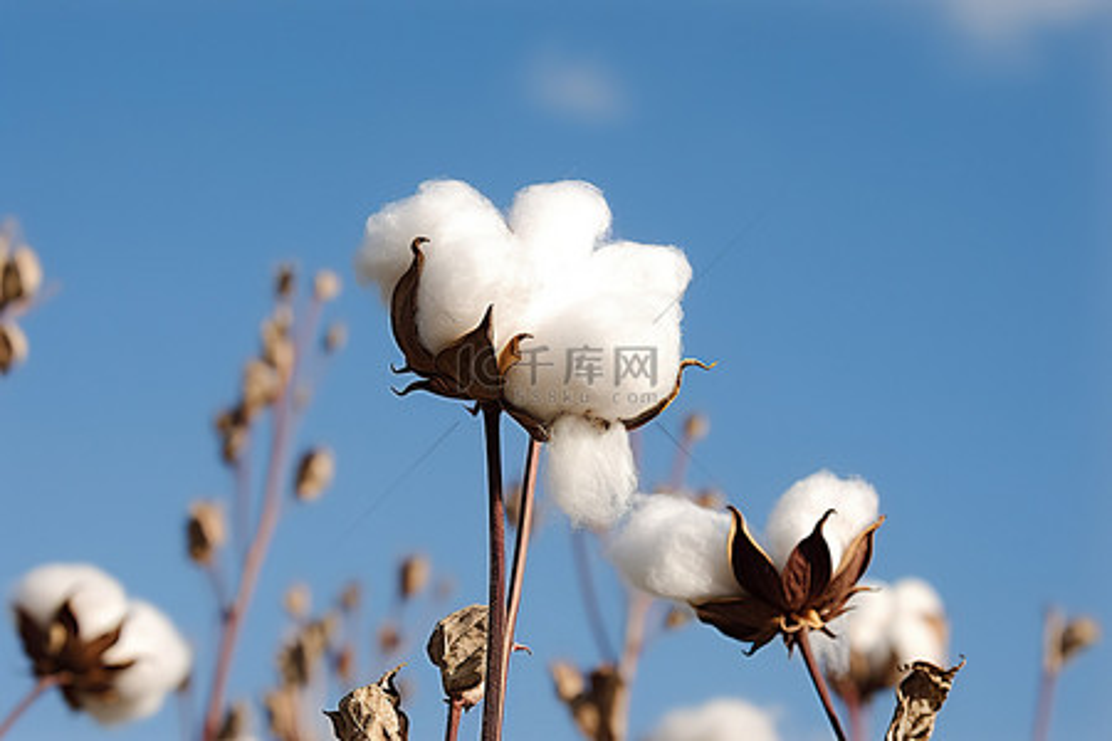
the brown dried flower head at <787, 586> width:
4 cm.
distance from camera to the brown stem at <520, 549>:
49 cm.
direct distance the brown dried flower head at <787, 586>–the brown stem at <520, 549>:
15 cm.
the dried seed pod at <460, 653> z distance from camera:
53 cm.
